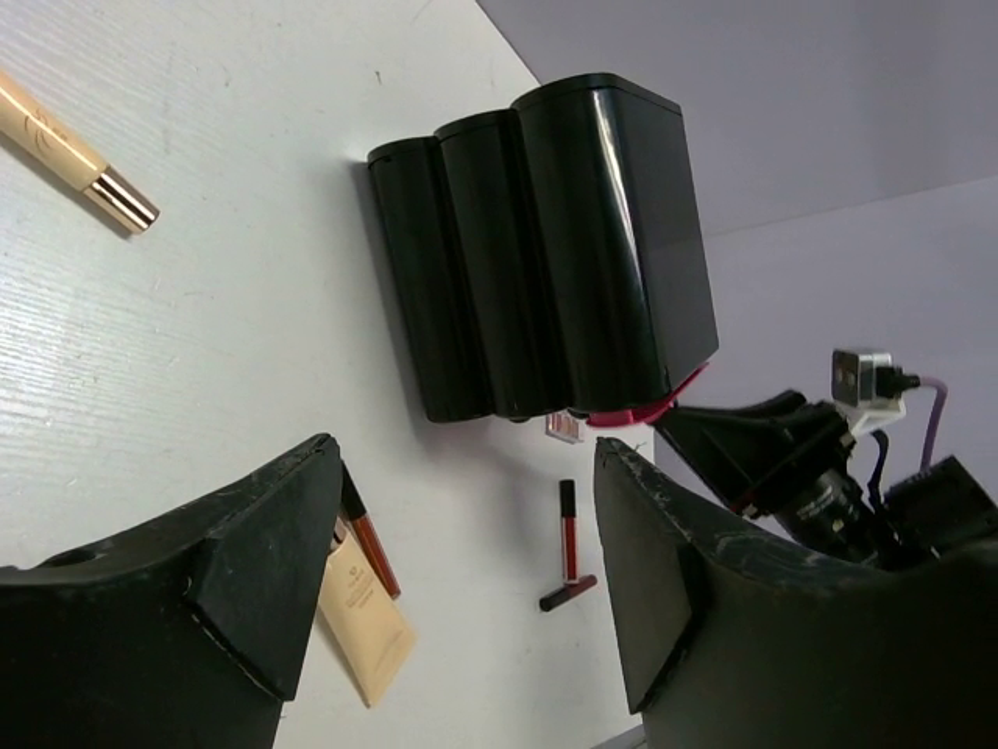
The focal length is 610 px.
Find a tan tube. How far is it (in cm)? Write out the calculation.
Pixel: (28, 124)
Endpoints: (55, 172), (81, 141)
Apparent size = √((81 − 55)² + (172 − 141)²) = 40 px
Physical size ≈ 1.7 cm
Distance from the camera = focal length × physical size / apparent size = 610 × 1.7 / 40 = 25.9 cm
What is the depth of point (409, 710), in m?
0.420
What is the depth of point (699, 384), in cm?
91.8
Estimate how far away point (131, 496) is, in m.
0.283
